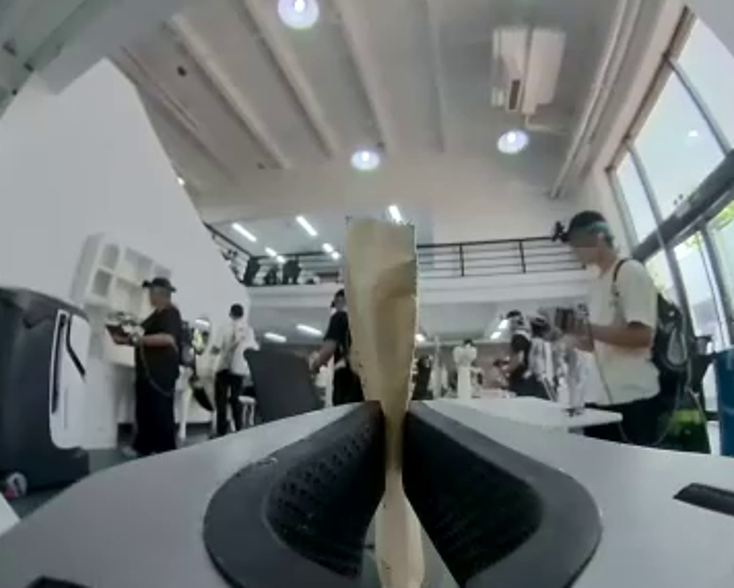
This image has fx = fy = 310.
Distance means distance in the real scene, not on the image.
(1) what is distance between the spot at (658, 252) and the spot at (485, 54)
Solution: That's roughly 13.4 ft.
(2) What depth would a depth sensor at the camera report for the spot at (644, 48)?
Solution: The depth is 7.6 ft.
(3) What's nearer the camera in this picture, the spot at (293, 13) or the spot at (658, 252)?
Solution: The spot at (293, 13) is nearer.
(4) How far off is the spot at (485, 54) from whoever took this picture?
Solution: Depth: 12.7 ft.
(5) Which is the far one, the spot at (225, 133) or the spot at (112, 273)?
Solution: The spot at (225, 133) is further.
